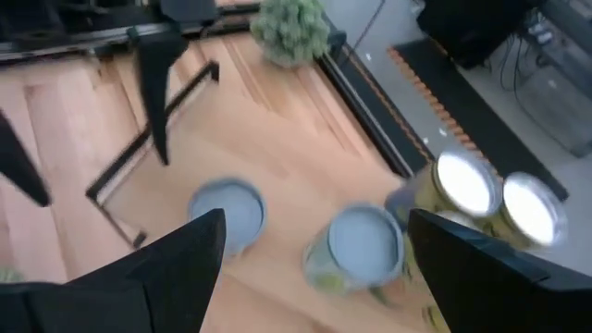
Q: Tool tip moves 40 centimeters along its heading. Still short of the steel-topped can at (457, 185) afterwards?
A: No
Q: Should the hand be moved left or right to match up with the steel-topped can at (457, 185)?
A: Right
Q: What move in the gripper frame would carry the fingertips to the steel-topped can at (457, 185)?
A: Right 13.9 centimeters, down 5.5 centimeters and forward 15.4 centimeters
